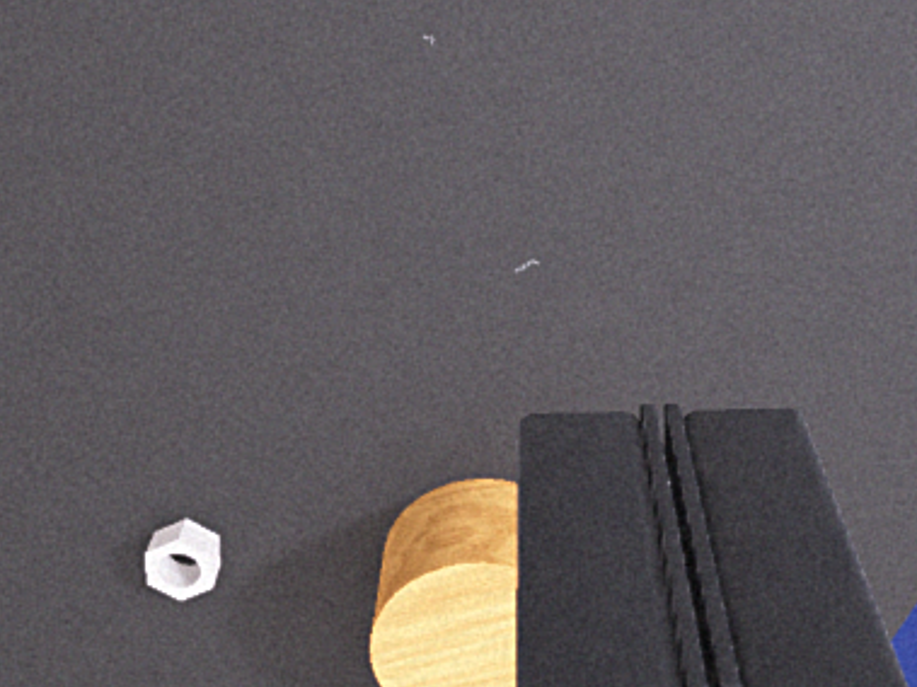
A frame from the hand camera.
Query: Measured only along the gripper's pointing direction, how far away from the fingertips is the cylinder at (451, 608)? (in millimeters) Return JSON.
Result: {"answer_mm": 146}
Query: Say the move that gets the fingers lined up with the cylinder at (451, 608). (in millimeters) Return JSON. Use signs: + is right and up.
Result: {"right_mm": -28, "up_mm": -129}
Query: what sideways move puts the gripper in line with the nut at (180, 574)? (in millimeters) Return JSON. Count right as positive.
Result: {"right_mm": -98}
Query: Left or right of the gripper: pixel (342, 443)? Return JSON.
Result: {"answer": "left"}
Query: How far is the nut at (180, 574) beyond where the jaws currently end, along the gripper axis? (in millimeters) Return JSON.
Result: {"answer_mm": 174}
